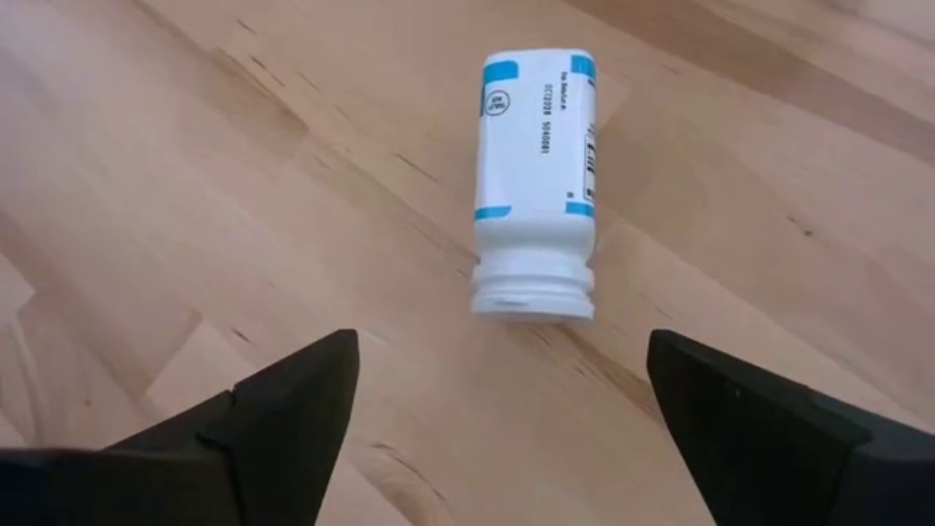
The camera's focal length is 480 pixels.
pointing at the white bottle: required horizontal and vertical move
1.0 cm to the right, 2.3 cm up
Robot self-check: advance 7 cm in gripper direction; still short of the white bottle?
no
